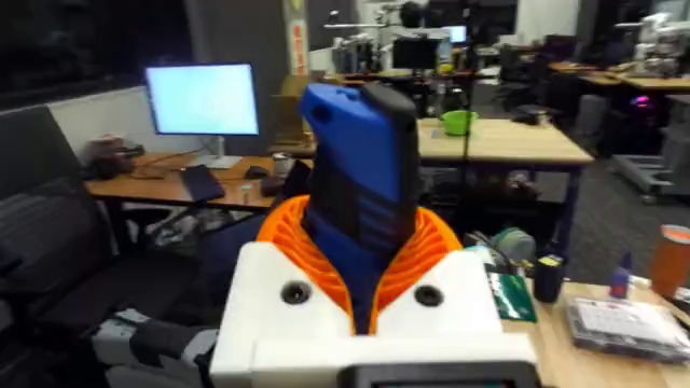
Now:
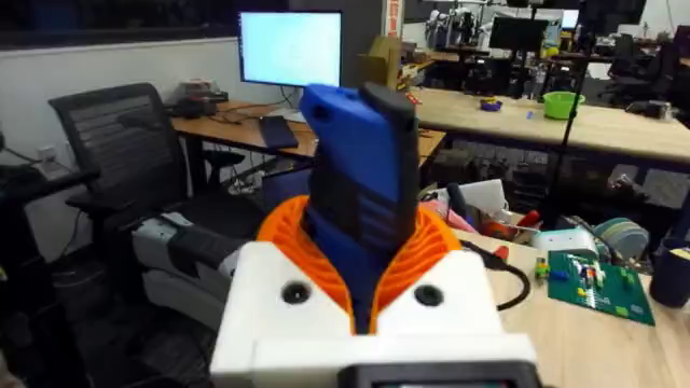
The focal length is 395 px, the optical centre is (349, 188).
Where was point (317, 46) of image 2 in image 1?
[231, 96]
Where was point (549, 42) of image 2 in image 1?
[443, 57]
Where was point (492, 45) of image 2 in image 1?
[394, 65]
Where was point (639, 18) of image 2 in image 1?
[515, 28]
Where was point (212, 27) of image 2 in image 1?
[117, 78]
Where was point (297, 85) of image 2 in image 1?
[216, 133]
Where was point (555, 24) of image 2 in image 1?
[446, 41]
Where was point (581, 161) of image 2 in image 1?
[482, 170]
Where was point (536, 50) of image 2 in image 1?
[432, 67]
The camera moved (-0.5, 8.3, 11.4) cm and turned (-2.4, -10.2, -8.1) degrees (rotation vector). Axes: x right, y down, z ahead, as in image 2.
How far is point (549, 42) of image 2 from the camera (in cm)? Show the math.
Match in image 1: (443, 57)
Lens distortion: small
Corrected for the turn = (443, 57) rotated by (2.4, 10.2, 8.1) degrees = (544, 50)
Disparity in y = 50 − 42 = 8 px, too small to triangulate
Estimated depth ≈ 535.9 cm
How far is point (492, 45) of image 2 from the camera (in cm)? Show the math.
Match in image 1: (394, 65)
Lens distortion: small
Corrected for the turn = (394, 65) rotated by (2.4, 10.2, 8.1) degrees = (488, 54)
Disparity in y = 54 − 45 = 9 px, too small to triangulate
Estimated depth ≈ 493.7 cm
